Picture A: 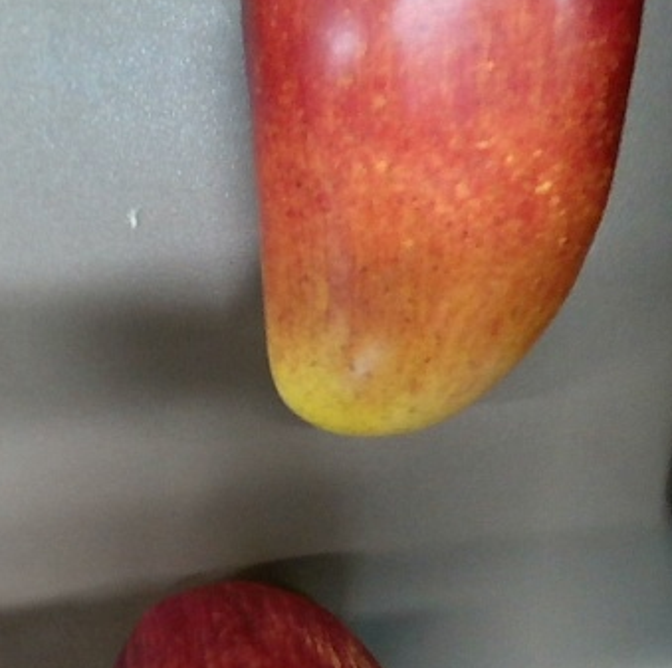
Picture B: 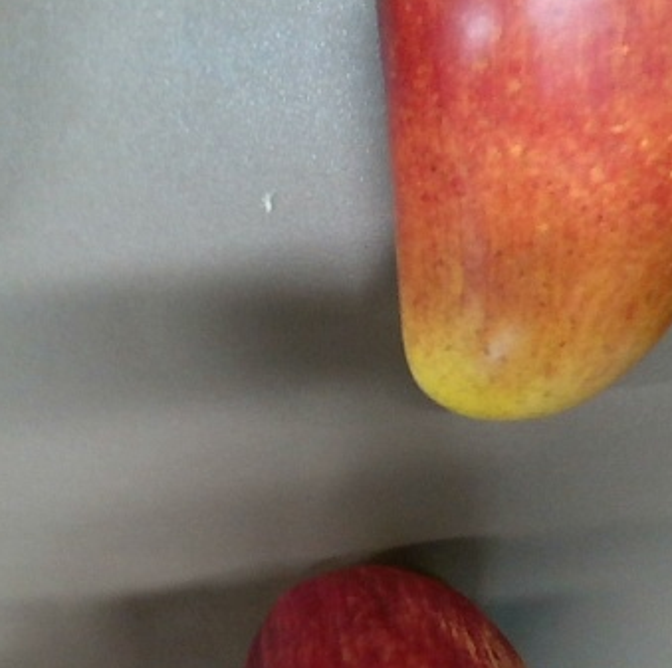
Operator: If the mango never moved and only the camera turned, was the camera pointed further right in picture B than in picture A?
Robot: No.
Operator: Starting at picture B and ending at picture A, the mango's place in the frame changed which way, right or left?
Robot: Left.
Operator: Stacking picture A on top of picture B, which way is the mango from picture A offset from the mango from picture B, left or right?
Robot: Left.
